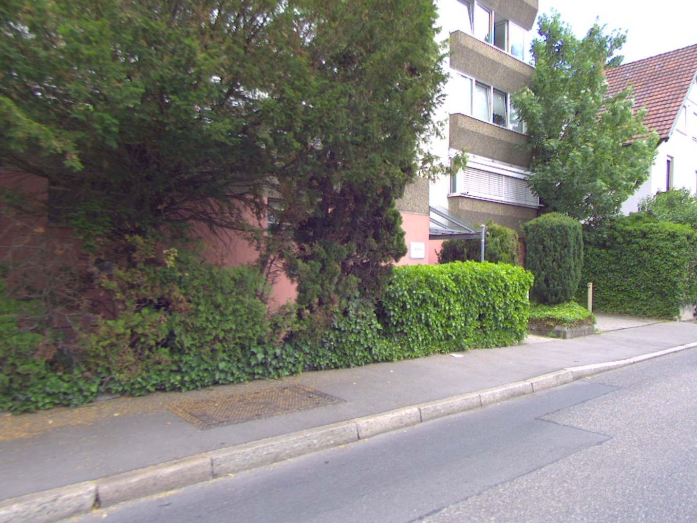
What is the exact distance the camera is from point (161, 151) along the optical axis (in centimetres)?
443

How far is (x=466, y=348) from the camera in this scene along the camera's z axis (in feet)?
29.8

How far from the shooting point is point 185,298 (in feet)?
18.4

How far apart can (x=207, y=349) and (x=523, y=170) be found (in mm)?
16492

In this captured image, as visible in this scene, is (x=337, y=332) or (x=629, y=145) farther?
(x=629, y=145)

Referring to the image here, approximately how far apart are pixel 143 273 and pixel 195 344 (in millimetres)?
1019

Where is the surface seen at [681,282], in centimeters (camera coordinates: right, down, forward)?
(1071, 67, 1650)

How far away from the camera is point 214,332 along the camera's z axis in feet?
19.1

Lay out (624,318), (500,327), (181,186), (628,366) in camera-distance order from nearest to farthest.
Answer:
(181,186) < (628,366) < (500,327) < (624,318)

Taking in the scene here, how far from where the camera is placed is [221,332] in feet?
19.2

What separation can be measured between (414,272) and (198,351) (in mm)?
3911

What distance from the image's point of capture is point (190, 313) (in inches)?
223

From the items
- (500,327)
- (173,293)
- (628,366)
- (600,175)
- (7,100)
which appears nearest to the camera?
(7,100)

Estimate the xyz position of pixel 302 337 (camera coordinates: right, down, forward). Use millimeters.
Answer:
(-621, 993, 6848)

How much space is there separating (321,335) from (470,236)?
878 cm

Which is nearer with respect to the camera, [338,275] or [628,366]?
[338,275]

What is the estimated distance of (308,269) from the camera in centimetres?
670

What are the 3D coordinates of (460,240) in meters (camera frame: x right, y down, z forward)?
(3.28, -0.60, 14.99)

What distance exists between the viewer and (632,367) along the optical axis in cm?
862

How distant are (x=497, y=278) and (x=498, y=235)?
5066 mm

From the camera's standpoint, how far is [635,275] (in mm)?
17585

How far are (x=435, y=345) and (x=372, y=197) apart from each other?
3052 millimetres

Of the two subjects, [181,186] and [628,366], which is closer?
[181,186]
